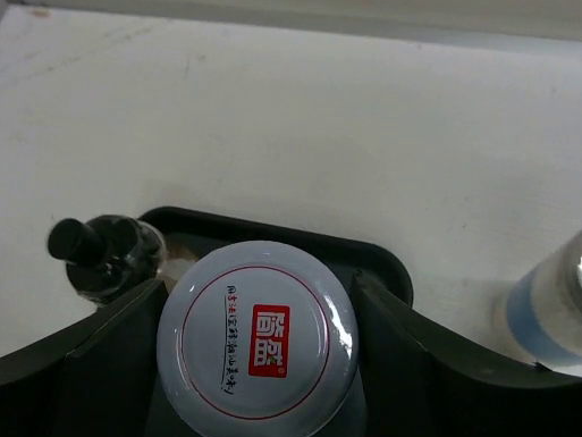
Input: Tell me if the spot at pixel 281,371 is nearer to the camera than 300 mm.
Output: yes
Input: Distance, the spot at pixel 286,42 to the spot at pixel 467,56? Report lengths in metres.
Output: The spot at pixel 286,42 and the spot at pixel 467,56 sit about 0.170 m from each other.
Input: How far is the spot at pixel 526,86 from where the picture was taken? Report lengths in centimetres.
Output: The distance from the camera to the spot at pixel 526,86 is 37.9 cm.
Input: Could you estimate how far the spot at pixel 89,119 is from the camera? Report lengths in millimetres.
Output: Seen from the camera, the spot at pixel 89,119 lies at a depth of 462 mm.
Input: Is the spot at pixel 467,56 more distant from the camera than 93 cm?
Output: no
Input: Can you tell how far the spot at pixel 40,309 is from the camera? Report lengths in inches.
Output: The spot at pixel 40,309 sits 15.4 in from the camera.
